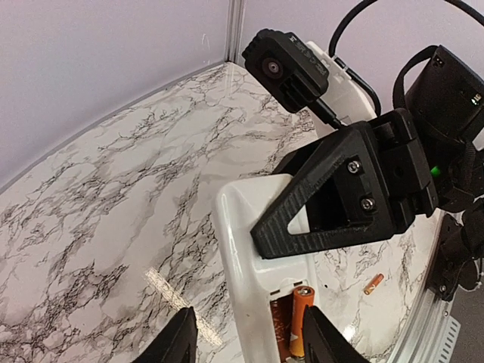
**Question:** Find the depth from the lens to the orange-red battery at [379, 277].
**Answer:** 349 millimeters.

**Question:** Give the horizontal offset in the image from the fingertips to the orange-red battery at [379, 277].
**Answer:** 207 millimeters right.

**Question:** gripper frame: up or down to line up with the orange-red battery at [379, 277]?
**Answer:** Down.

